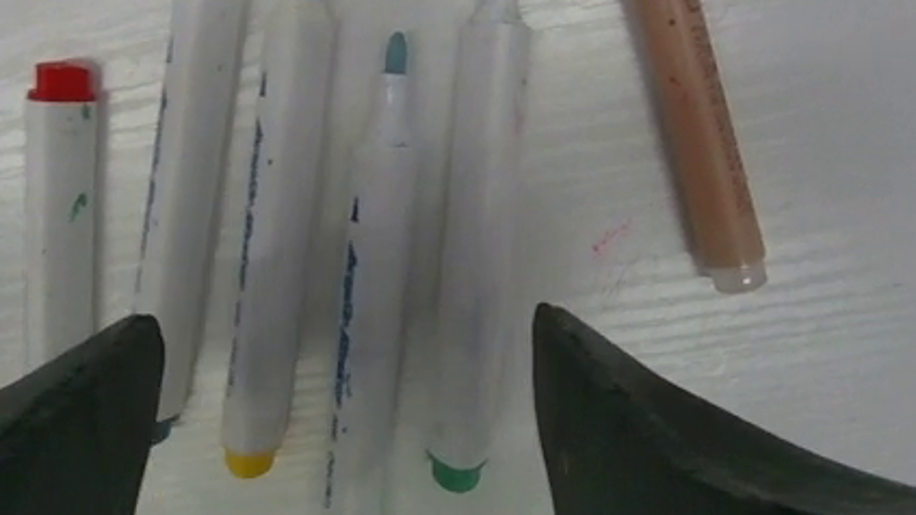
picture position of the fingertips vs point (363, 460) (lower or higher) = higher
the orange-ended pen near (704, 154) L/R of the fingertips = right
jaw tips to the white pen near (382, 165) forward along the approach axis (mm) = 33
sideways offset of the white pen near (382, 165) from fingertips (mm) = right by 7
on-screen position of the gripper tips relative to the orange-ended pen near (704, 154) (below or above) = below
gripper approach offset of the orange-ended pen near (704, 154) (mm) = 30
